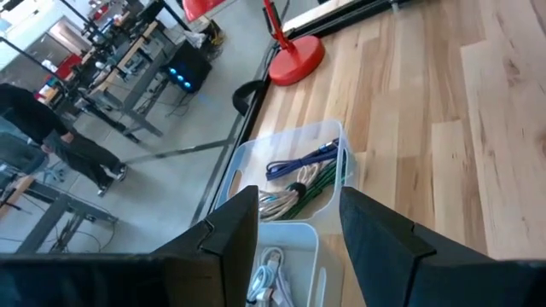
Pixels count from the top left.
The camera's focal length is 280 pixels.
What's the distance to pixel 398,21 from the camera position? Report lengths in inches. About 22.1 in.
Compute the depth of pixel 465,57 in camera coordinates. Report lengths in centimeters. Somewhere near 41.2 cm.
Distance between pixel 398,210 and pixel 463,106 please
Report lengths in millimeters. It comes to 170 mm.
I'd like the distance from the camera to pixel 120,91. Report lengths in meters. It's about 3.654 m away.
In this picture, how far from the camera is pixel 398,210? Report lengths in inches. About 13.3 in from the camera.
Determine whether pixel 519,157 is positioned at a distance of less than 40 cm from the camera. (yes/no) yes
